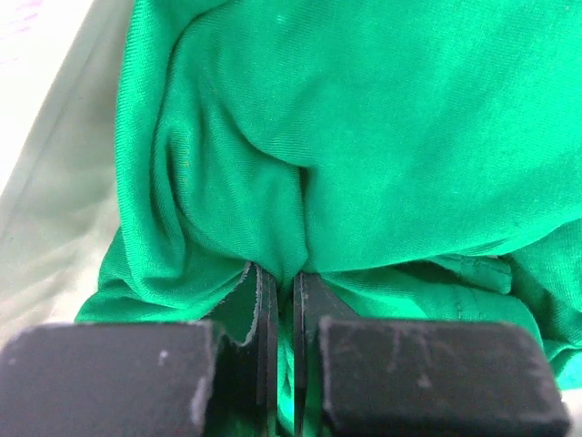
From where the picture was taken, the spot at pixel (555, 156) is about eleven centimetres away.
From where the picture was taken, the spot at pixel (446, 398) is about three centimetres away.
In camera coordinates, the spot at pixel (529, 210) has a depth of eleven centimetres.
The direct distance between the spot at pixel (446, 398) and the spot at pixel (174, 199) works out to eleven centimetres.
